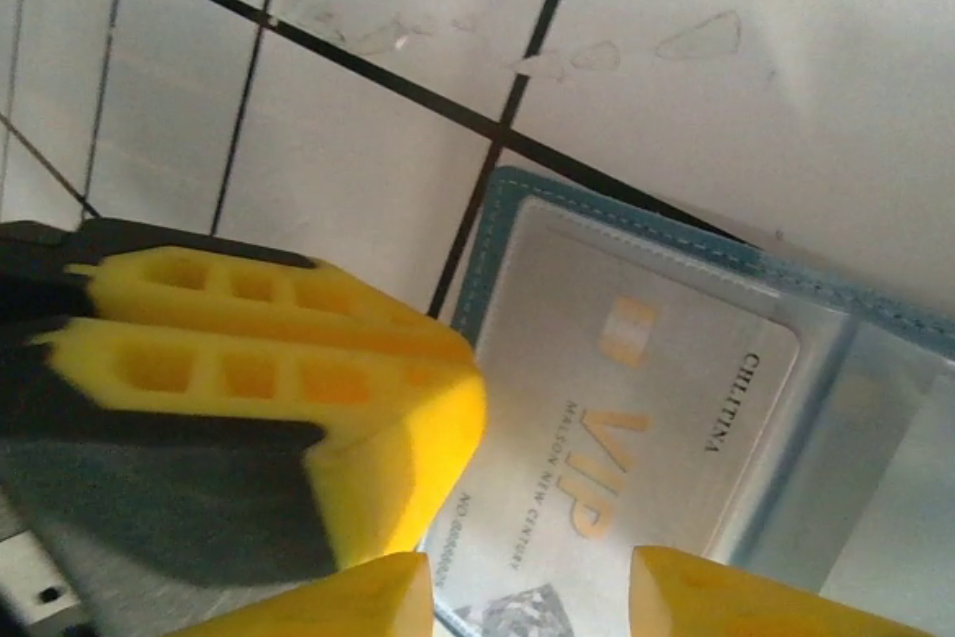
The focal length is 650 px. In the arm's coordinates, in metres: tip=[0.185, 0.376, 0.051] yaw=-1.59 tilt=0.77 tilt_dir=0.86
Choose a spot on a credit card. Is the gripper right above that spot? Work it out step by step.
Credit card: pixel (635, 386)
Spot straight below the gripper: (624, 532)
Gap right in the picture ~ 0.003 m
Gap up in the picture ~ 0.026 m
Picture right, in the arm's axes = (cos(yaw), sin(yaw)) = (cos(-1.59), sin(-1.59)) = (-0.019, -1.000)
Picture up, in the arm's axes = (-sin(yaw), cos(yaw)) = (1.000, -0.019)
Move = gap right * picture right + gap up * picture up = 0.003 * (-0.019, -1.000) + 0.026 * (1.000, -0.019) = (0.026, -0.003) m
New position = tip + move = (0.185, 0.376) + (0.026, -0.003) = (0.211, 0.373) m
Length of the move = sqrt(0.026**2 + (-0.003)**2) = 0.026 m
Lined up (within 0.02 m)? 0.026 >= 0.02, so no
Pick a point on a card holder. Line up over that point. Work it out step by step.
Card holder: pixel (704, 396)
Spot straight below the gripper: (624, 532)
Gap right in the picture ~ 0.016 m
Gap up in the picture ~ 0.025 m
Picture right, in the arm's axes = (cos(yaw), sin(yaw)) = (cos(-1.59), sin(-1.59)) = (-0.019, -1.000)
Picture up, in the arm's axes = (-sin(yaw), cos(yaw)) = (1.000, -0.019)
Move = gap right * picture right + gap up * picture up = 0.016 * (-0.019, -1.000) + 0.025 * (1.000, -0.019) = (0.025, -0.016) m
New position = tip + move = (0.185, 0.376) + (0.025, -0.016) = (0.210, 0.360) m
Length of the move = sqrt(0.025**2 + (-0.016)**2) = 0.030 m
Lined up already (within 0.02 m)? 0.030 >= 0.02, so no
